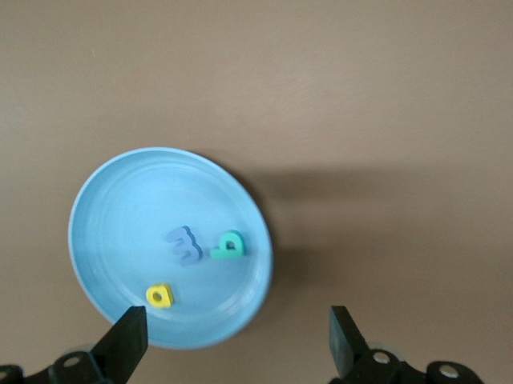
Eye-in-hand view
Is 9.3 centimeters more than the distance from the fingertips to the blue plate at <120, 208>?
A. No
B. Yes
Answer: A
